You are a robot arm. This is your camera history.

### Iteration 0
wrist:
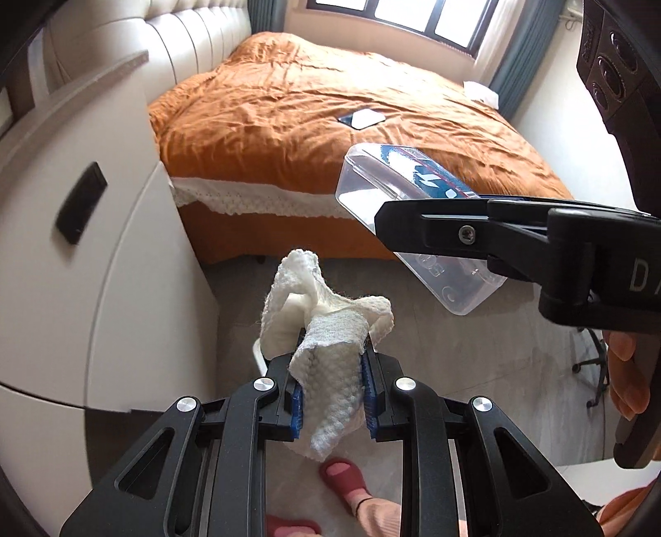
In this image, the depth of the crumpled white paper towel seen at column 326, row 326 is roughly 10.1 centimeters.
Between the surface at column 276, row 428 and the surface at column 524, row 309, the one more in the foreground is the surface at column 276, row 428.

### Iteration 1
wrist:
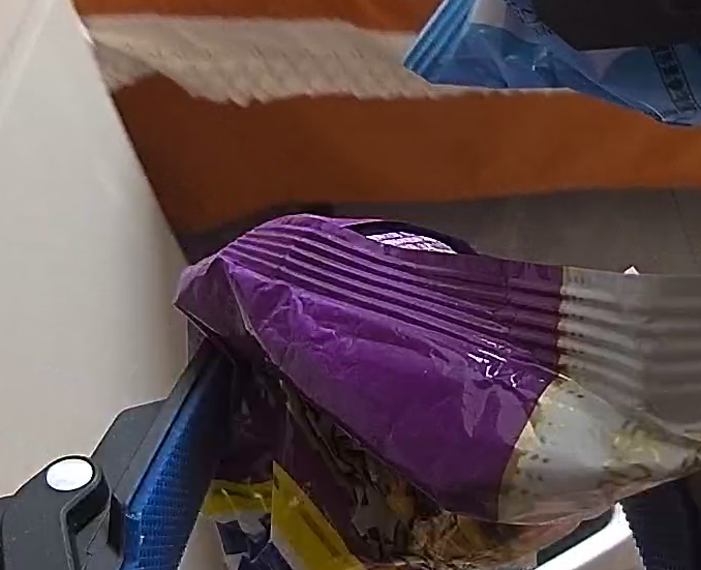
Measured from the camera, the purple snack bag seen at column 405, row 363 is 9.4 centimeters away.
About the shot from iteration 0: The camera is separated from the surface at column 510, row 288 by 112.7 centimeters.

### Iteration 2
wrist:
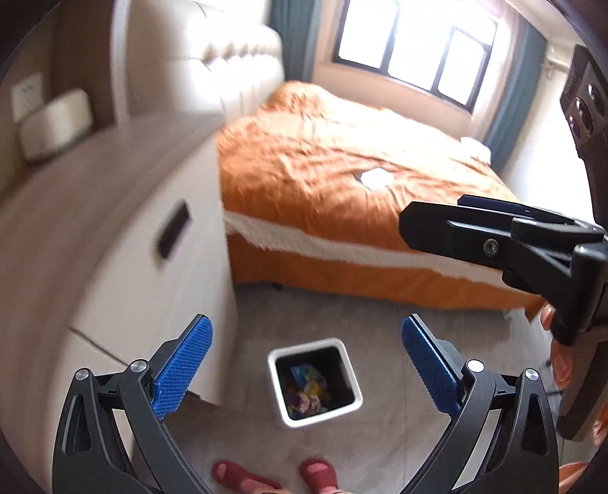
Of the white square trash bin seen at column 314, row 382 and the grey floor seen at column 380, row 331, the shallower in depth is the white square trash bin.
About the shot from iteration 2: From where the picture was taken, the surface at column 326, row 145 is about 89.3 centimeters away.

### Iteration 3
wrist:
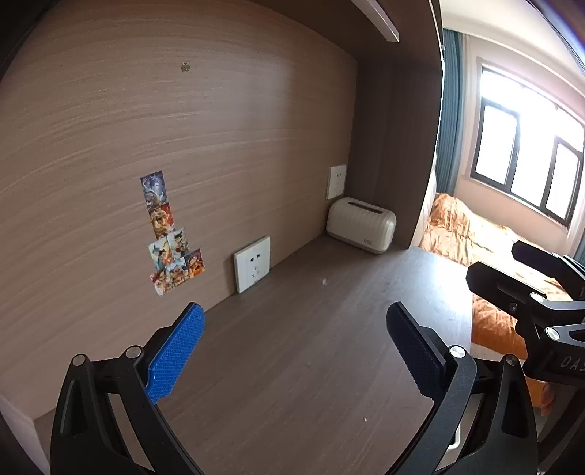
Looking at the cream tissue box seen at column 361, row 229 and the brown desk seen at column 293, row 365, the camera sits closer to the brown desk.
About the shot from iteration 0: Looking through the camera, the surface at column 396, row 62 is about 135.8 centimeters away.
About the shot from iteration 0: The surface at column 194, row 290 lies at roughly 49.0 centimeters from the camera.
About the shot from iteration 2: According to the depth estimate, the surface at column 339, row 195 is 67.5 centimeters from the camera.
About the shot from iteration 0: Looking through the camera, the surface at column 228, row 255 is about 75.3 centimeters away.
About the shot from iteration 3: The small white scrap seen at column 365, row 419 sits 21.1 centimeters from the camera.
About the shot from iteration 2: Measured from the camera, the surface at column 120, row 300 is 15.8 centimeters away.
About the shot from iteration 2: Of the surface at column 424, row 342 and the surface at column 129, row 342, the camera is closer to the surface at column 424, row 342.
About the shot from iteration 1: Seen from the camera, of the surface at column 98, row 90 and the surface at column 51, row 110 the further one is the surface at column 98, row 90.
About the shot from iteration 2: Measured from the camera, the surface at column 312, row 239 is 67.6 centimeters away.
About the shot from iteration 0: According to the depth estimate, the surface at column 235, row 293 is 85.9 centimeters from the camera.
